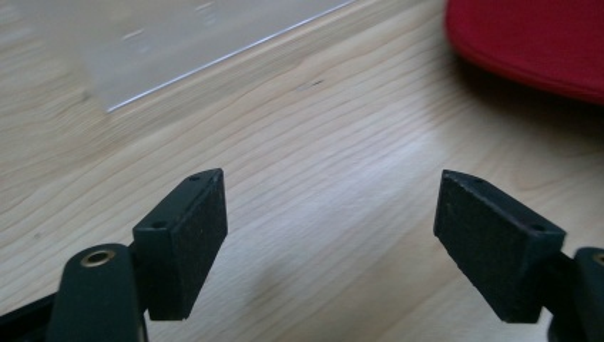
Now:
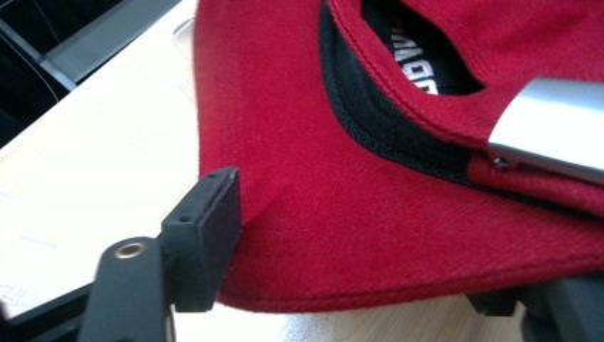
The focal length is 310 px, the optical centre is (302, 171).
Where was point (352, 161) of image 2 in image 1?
out of view
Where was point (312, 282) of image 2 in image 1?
out of view
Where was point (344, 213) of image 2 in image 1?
out of view
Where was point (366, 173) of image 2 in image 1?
out of view
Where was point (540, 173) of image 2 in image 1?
out of view
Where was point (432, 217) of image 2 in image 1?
out of view
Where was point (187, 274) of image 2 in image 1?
on the gripper
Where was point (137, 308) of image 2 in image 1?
on the gripper
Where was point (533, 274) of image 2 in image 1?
on the gripper
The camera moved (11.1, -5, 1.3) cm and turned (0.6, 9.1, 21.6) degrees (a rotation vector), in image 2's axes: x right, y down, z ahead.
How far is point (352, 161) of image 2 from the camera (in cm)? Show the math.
Match in image 1: out of view, so can't triangulate
Estimated depth ≈ 12.7 cm
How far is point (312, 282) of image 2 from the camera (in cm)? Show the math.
Match in image 1: out of view, so can't triangulate
Estimated depth ≈ 9.1 cm
